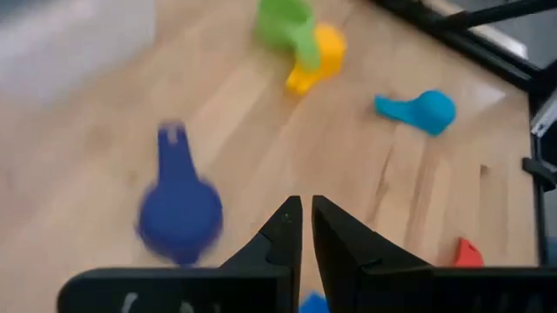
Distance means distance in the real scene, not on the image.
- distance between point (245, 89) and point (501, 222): 39 cm
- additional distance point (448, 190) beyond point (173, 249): 15 cm
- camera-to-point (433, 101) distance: 41 cm
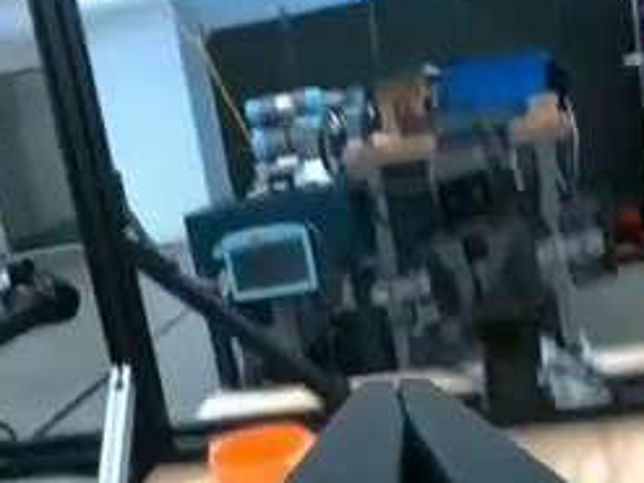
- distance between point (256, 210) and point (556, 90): 109 cm
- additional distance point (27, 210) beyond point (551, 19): 103 cm
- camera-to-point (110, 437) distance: 75 cm
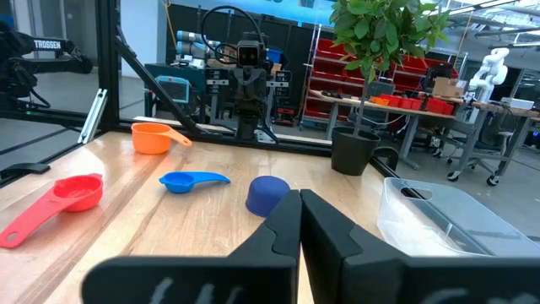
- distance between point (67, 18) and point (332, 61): 399 cm
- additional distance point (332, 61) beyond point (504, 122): 75 cm
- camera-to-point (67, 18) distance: 406 cm
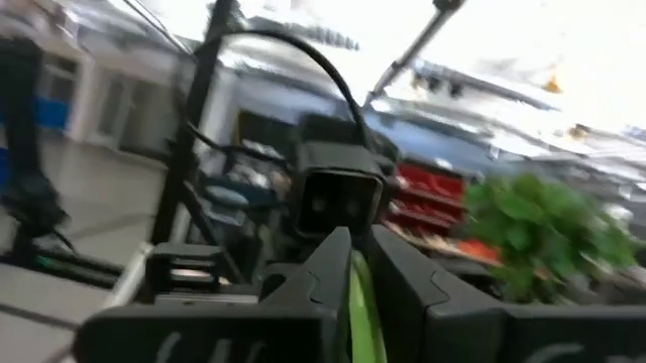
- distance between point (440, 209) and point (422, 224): 29 cm
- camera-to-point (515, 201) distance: 45 cm
